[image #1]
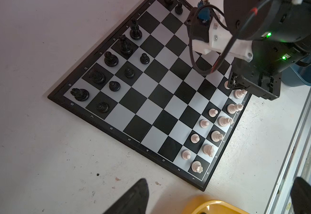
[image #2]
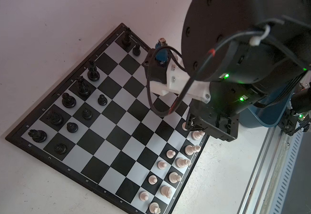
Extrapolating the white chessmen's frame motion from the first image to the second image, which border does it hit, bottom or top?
Bottom.
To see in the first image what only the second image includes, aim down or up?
Up.
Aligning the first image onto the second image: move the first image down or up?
Down.
